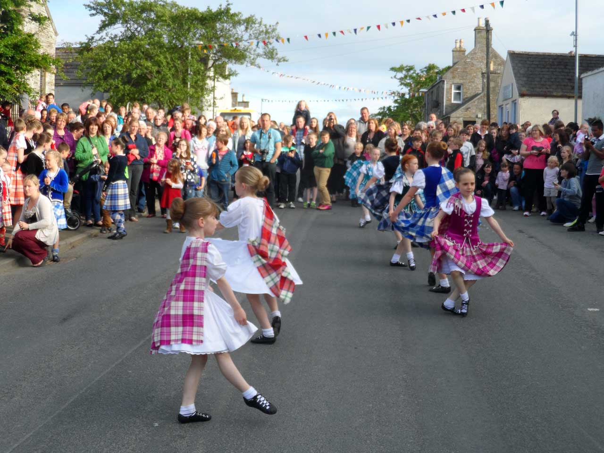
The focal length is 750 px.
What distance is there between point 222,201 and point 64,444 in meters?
12.3

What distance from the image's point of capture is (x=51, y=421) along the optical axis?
4816 mm

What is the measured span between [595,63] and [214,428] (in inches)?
1674

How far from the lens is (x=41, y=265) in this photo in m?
10.5

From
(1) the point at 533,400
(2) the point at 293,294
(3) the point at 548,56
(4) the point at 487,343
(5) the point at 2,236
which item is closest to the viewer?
(1) the point at 533,400

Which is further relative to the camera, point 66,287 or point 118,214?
point 118,214

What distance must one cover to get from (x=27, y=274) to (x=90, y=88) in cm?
4676

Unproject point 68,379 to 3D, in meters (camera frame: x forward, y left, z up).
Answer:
(5.64, 1.76, -1.15)

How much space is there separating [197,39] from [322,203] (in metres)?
36.4

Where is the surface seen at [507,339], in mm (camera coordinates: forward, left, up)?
(6758, -1851, -1016)

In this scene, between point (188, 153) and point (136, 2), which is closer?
point (188, 153)

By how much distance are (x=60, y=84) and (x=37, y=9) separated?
47.0ft

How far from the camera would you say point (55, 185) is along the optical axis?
1172 centimetres

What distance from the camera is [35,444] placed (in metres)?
4.44

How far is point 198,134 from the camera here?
1612 cm

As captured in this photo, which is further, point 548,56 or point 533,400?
point 548,56

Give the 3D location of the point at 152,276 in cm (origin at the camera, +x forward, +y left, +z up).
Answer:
(961, 192, -64)

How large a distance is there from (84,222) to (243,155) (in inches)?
179

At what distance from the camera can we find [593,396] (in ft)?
17.3

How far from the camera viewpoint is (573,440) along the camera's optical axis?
452 centimetres

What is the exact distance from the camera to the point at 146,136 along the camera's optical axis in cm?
1617

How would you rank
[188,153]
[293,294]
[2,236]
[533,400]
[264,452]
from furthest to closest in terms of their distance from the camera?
[188,153], [2,236], [293,294], [533,400], [264,452]

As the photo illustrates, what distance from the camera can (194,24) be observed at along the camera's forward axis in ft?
166
